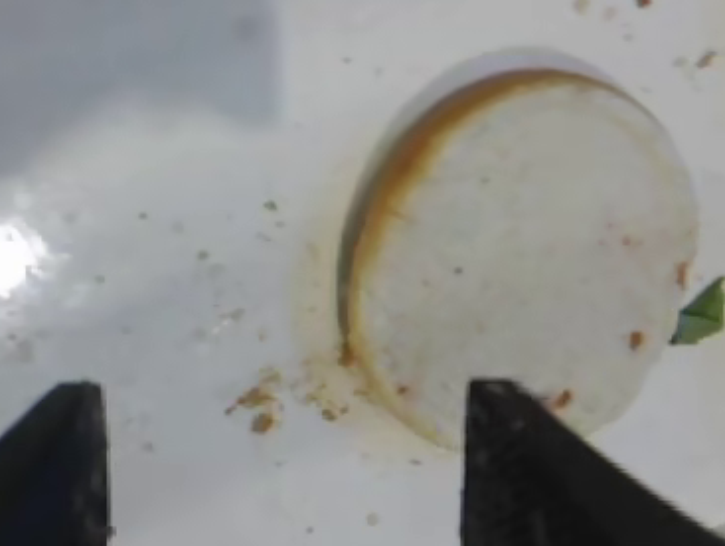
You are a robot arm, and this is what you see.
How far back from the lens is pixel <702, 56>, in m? 0.234 m
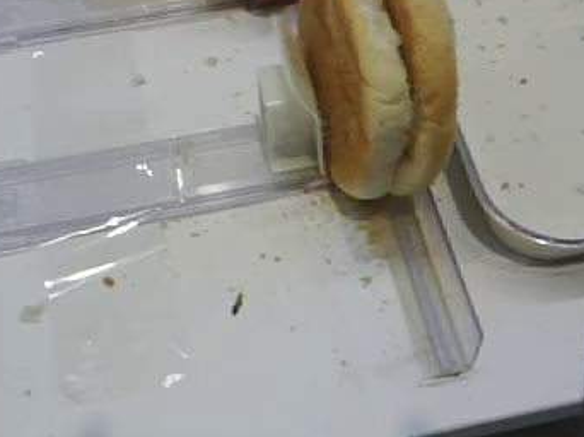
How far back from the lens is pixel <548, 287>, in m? 0.303 m
